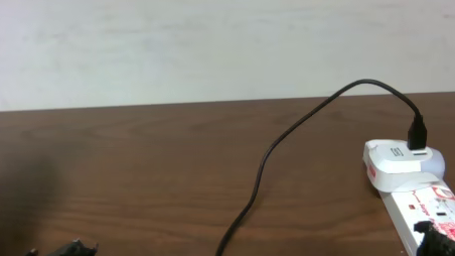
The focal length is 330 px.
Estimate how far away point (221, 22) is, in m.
0.548
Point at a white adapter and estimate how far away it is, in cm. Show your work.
Pixel: (405, 171)
Endpoints: (397, 229), (453, 195)
Size in the image = sqrt((453 - 397)**2 + (229 - 195)**2) = 66 px
Real size ~ 6.5 cm
Distance from the camera = focal length * real size / size in the image = 330 * 6.5 / 66 = 32.5 cm
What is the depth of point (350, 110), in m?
0.547
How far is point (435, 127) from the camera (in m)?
0.474
